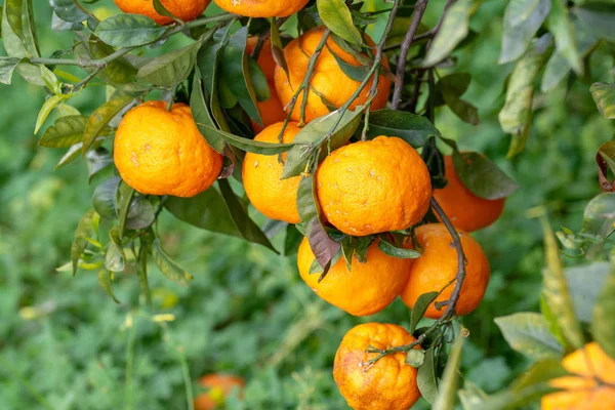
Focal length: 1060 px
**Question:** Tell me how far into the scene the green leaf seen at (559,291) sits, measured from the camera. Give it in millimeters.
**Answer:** 494 millimeters.

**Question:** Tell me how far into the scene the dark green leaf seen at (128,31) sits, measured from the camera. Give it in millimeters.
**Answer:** 680 millimeters.

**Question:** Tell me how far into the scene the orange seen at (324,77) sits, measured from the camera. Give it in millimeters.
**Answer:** 679 millimeters.

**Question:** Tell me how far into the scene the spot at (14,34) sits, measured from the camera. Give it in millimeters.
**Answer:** 707 millimeters.

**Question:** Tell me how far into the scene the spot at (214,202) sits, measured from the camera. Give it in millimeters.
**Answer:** 792 millimeters.

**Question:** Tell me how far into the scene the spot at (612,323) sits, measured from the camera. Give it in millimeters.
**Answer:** 484 millimeters.

